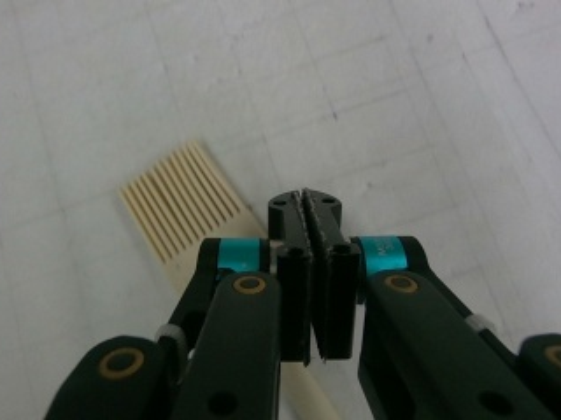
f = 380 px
What is the distance between the camera and the spot at (461,160)?
Answer: Roughly 11.8cm.
Roughly how far is the spot at (316,382) from the spot at (535,142) in the actual scene?
Answer: Roughly 9.7cm.
Give me the depth of the spot at (181,42).
Answer: Roughly 12.8cm.
